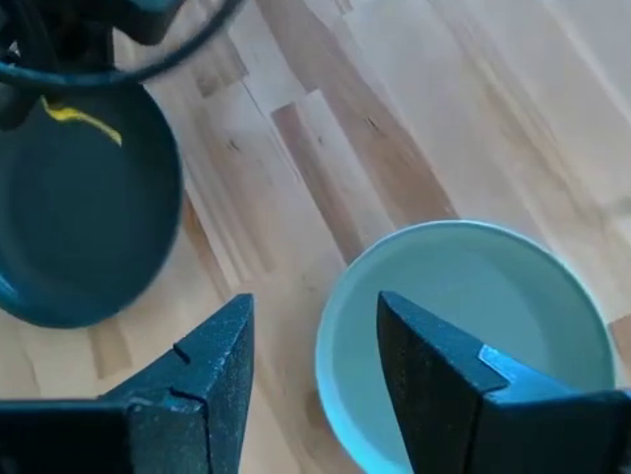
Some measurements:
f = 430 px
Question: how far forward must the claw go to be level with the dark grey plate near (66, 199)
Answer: 24 cm.

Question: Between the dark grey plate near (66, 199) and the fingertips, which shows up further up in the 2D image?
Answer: The dark grey plate near (66, 199).

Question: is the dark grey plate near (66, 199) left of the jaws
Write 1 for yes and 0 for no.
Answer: 1

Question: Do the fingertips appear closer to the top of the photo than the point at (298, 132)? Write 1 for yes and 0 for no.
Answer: 0.

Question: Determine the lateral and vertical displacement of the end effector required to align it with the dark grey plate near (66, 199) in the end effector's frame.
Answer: 19 cm left, then 4 cm down.

